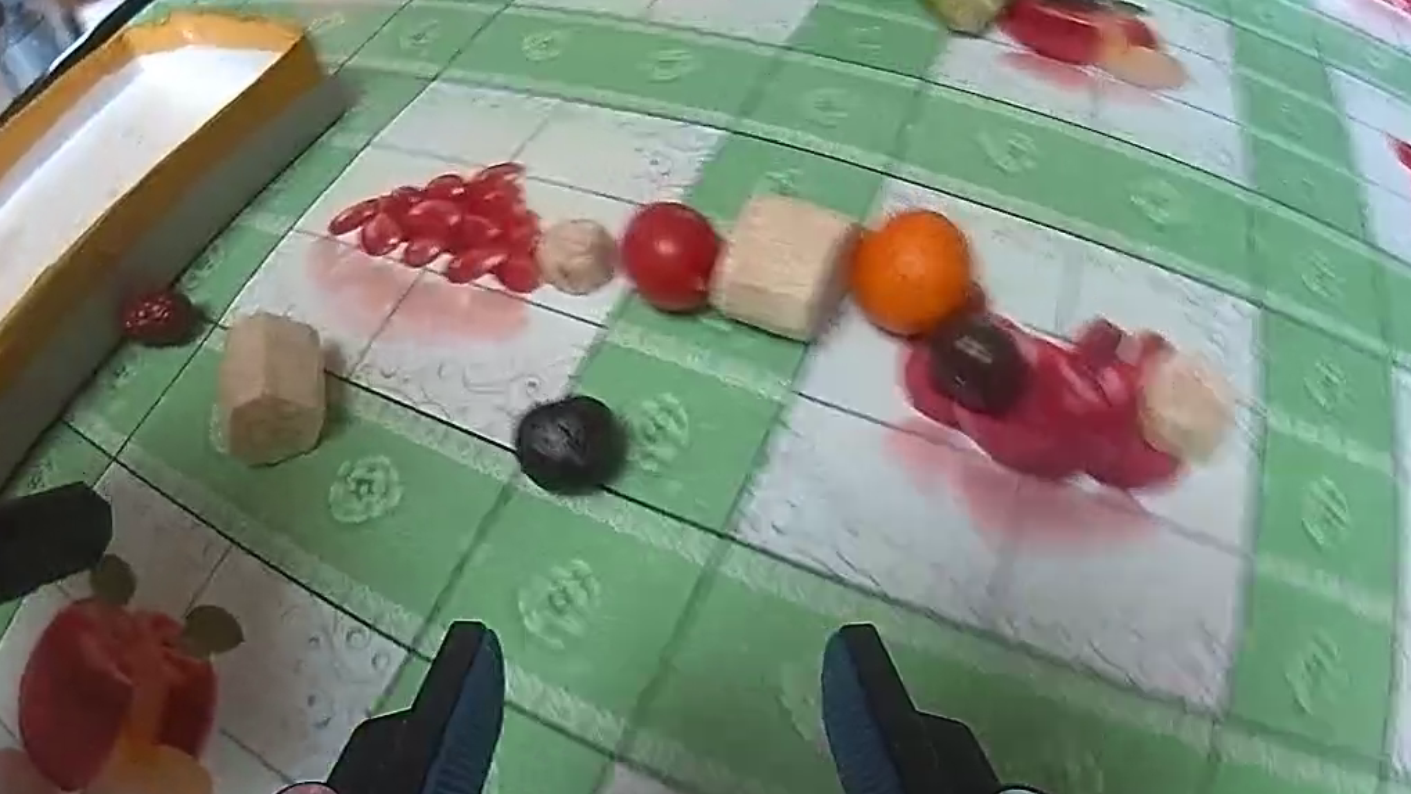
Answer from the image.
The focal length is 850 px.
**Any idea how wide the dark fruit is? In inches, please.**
1.1 in.

